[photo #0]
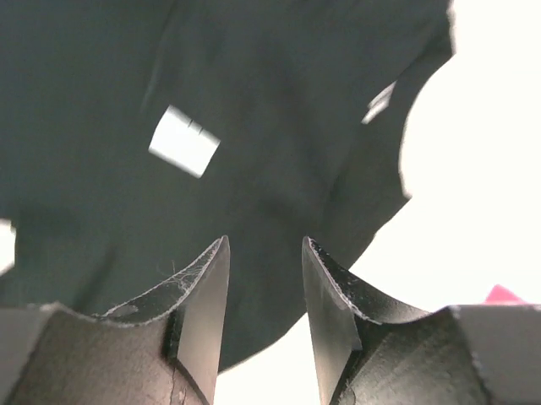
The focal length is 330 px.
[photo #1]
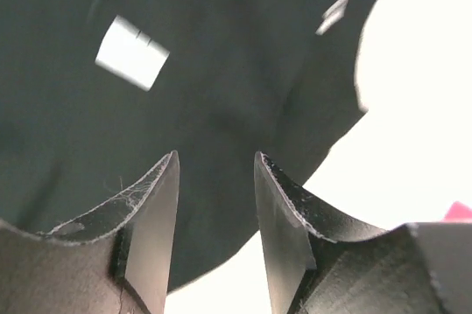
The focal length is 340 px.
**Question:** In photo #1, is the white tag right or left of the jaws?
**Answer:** left

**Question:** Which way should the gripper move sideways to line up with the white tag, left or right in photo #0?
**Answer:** left

